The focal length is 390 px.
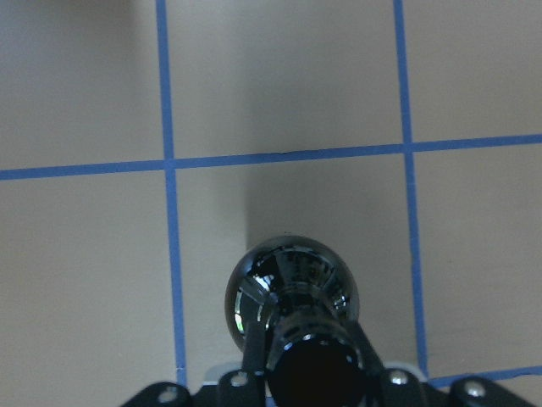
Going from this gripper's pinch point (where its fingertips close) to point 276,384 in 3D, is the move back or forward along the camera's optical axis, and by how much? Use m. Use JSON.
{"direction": "back", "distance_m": 0.035}

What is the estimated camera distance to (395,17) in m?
0.403

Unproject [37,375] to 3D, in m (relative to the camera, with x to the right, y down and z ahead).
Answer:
(-0.227, 0.165, 0.373)

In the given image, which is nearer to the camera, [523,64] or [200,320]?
[200,320]

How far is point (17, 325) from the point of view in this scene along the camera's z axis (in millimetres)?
373

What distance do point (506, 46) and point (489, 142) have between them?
0.343ft

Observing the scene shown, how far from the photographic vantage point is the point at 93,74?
38.2 centimetres

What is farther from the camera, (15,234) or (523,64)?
(523,64)

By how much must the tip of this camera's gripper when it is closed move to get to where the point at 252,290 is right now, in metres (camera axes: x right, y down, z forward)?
(-0.024, -0.011, 0.052)

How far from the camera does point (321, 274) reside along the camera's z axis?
0.212 metres

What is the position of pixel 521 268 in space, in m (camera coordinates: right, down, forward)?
(0.257, 0.068, 0.407)

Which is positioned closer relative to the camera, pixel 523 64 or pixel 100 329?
pixel 100 329

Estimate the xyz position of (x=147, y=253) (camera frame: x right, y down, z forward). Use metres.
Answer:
(-0.124, 0.049, 0.382)

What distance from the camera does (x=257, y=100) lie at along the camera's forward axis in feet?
1.286

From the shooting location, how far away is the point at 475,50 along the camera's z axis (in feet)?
1.337

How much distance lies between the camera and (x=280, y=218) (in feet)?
1.285

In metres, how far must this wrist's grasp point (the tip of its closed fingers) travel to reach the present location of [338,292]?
0.054

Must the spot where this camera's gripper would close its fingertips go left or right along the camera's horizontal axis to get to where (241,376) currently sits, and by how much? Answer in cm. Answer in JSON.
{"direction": "left", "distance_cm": 2.1}

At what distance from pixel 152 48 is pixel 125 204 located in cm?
15.6

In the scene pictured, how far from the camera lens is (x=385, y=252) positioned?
1.307 ft

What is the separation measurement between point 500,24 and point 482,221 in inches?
8.22

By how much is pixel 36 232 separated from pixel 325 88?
316mm

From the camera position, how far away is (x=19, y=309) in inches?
14.70

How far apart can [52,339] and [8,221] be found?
0.121 meters

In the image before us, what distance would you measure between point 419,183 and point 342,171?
0.266ft
